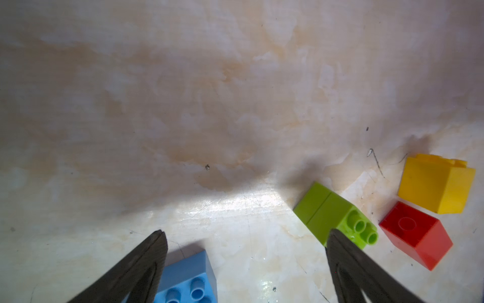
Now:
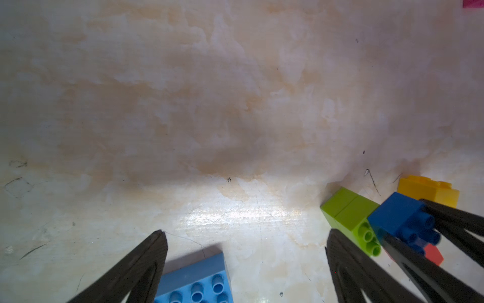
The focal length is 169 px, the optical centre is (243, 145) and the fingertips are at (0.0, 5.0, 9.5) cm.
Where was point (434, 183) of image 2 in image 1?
[447, 161]
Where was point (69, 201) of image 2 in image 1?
[3, 202]
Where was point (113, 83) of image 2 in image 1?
[39, 46]
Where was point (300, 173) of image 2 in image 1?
[293, 156]
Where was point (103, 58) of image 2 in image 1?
[18, 9]
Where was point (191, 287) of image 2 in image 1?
[166, 294]
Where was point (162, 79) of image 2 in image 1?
[109, 39]
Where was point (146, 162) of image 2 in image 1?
[99, 149]
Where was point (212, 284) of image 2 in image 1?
[190, 289]
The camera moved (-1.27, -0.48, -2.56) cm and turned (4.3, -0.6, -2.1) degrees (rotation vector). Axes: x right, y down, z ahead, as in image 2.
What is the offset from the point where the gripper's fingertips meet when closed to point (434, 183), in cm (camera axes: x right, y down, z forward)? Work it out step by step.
Match in image 1: (447, 161)
Lens distortion: small
With the camera's turn undone = (447, 161) rotated by (-4.3, 0.6, 2.1) degrees = (453, 182)
Disparity in x = 453 - 434 = 19 px
Pixels from centre = 453 - 243 = 210 px
Depth = (focal length * move right - pixels from centre * move ahead) / disparity = (169 * (-1.27) - 210 * (-2.56)) / 19 = (-214.63 - (-537.6)) / 19 = 322.97 / 19 = 17.0 cm
Right of the camera: about 19.2 cm
Down from the camera: about 3.6 cm
From the fingertips = (right, down, depth) - fingertips = (19.2, 3.6, 17.0) - (0.0, 5.0, 9.5) = (19.2, -1.4, 7.5) cm
Would the fingertips close on that exact spot? no
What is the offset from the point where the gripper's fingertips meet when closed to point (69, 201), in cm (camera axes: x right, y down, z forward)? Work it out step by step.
Match in image 1: (3, 202)
Lens distortion: small
With the camera's turn undone = (3, 202) rotated by (-4.3, 0.6, 2.1) degrees = (0, 207)
Disparity in x = 0 - 69 = -69 px
Pixels from centre = 0 - 243 = -243 px
Depth = (focal length * move right - pixels from centre * move ahead) / disparity = (169 * (-1.27) - (-243) * (-2.56)) / (-69) = (-214.63 - 622.08) / (-69) = -836.71 / (-69) = 12.1 cm
Right of the camera: about -12.5 cm
Down from the camera: about 3.8 cm
From the fingertips = (right, down, depth) - fingertips = (-12.5, 3.8, 12.1) - (0.0, 5.0, 9.5) = (-12.5, -1.2, 2.6) cm
Would the fingertips close on that exact spot? no
